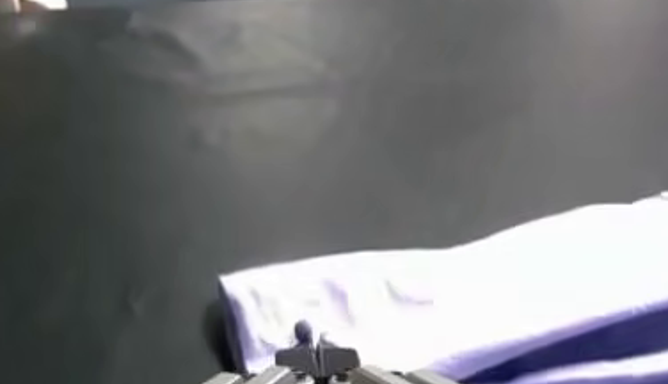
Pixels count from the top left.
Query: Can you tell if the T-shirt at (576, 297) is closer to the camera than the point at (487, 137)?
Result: Yep
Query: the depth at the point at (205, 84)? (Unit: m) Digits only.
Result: 0.457
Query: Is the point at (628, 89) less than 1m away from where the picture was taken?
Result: Yep
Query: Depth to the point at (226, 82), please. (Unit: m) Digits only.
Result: 0.462
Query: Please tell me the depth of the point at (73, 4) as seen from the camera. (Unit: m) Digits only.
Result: 2.524
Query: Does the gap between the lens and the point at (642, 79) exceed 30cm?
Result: Yep
